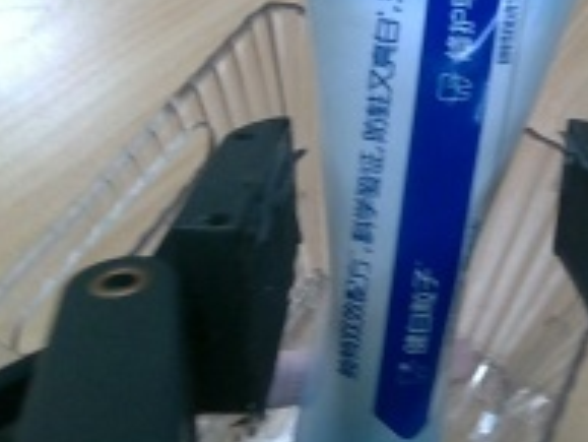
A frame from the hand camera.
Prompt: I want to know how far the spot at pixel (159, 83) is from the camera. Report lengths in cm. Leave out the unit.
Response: 28.4

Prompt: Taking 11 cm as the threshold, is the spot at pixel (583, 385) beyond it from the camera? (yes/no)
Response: yes

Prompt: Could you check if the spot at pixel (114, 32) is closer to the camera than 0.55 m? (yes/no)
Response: yes

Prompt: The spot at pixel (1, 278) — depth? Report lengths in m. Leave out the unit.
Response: 0.242

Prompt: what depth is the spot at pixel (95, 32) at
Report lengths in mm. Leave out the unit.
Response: 302

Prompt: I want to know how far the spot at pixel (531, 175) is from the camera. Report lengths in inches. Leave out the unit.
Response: 4.8

